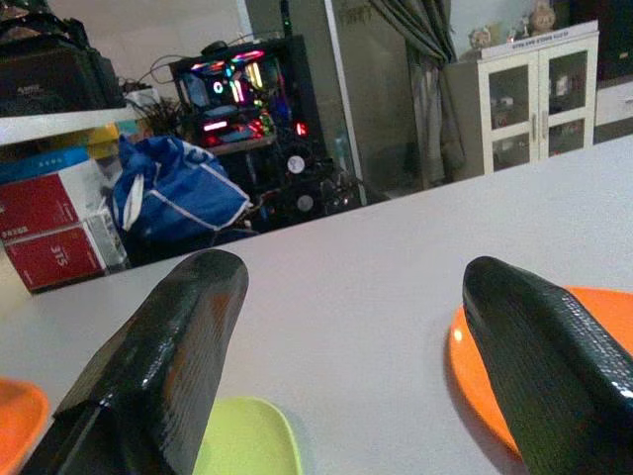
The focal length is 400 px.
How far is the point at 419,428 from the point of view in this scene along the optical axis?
0.289 metres

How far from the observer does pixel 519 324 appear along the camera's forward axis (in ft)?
0.249

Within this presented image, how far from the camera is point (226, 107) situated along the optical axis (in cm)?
121.6

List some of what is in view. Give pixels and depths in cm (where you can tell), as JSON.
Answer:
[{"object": "green plate", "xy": [248, 435], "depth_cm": 30.1}, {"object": "orange plate", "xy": [476, 366]}]

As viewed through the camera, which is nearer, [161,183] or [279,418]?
[279,418]

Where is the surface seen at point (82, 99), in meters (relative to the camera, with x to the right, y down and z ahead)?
(-0.535, -0.311, 0.896)

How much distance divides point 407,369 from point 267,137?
0.839 meters

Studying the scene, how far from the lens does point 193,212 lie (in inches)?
32.37

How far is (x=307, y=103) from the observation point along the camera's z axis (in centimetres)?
115.3

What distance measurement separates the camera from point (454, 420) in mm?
289

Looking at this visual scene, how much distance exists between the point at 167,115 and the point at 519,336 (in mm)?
1327

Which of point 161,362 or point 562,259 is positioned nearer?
point 161,362

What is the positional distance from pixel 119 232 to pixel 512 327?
2.778 ft

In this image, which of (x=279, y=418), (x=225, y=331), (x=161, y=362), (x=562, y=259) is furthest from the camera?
(x=562, y=259)

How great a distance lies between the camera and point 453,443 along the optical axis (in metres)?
0.273

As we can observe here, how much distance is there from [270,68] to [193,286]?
122.1 centimetres

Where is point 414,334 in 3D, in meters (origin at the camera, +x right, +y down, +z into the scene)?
(0.091, 0.094, 0.386)

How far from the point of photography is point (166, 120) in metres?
1.228
